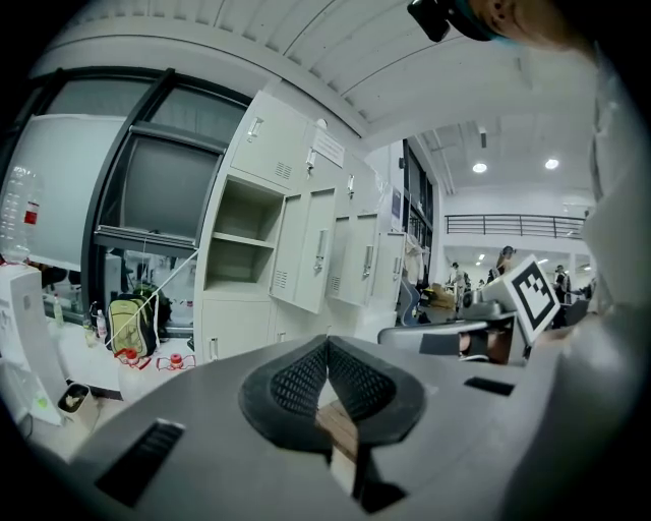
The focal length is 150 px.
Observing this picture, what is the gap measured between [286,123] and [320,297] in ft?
2.555

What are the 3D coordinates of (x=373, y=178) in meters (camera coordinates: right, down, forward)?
(0.352, -0.599, 1.019)

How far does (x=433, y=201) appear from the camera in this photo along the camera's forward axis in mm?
5223

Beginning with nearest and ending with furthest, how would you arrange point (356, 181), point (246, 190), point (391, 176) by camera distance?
point (246, 190), point (356, 181), point (391, 176)

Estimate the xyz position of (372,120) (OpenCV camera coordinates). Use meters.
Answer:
(0.592, -1.756, 1.489)

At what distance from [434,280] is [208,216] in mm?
6318

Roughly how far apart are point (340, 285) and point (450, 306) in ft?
16.994

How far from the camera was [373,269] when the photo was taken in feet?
2.083

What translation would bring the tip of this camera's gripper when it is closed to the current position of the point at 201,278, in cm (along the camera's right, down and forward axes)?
(-41.9, 0.6, 32.0)

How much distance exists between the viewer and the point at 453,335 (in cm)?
9.7

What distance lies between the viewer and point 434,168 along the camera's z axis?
176.62 inches

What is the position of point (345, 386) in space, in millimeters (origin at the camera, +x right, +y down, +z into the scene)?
(13, 80, 82)

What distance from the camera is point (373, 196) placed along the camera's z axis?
1.023m

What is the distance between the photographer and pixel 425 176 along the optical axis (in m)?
4.713

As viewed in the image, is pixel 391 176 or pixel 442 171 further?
pixel 442 171

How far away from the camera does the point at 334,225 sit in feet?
1.558

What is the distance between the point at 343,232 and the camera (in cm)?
76.0

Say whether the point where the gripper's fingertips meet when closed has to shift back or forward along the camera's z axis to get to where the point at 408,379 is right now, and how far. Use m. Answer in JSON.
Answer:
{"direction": "back", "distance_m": 0.061}

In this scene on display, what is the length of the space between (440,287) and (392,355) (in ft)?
18.762

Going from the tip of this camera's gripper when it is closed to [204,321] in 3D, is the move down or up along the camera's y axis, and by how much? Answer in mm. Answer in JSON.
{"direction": "down", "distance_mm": 160}

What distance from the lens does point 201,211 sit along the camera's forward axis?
0.939 metres

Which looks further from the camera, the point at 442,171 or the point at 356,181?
the point at 442,171

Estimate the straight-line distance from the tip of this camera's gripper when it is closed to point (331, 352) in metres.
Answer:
0.017

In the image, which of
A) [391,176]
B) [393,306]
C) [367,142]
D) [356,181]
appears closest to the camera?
[356,181]

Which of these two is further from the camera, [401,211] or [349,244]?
[401,211]

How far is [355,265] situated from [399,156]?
287.1 cm

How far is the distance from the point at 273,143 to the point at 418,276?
9.276ft
